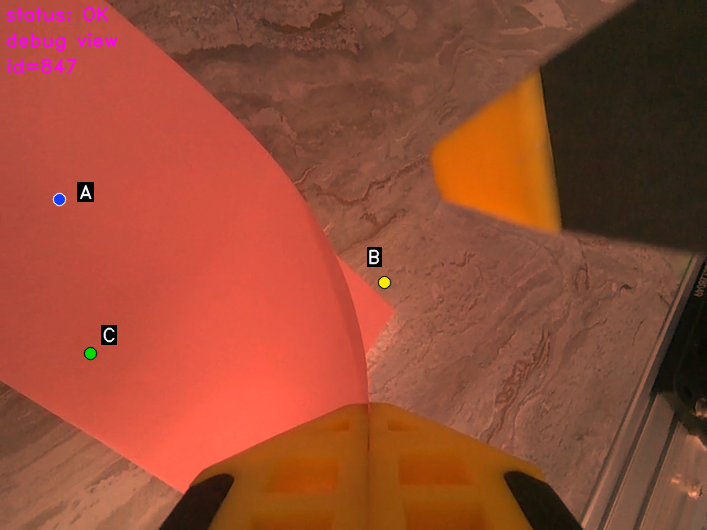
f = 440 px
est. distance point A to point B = 12.0 centimetres.
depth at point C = 13.2 centimetres.
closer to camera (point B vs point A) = Point A.
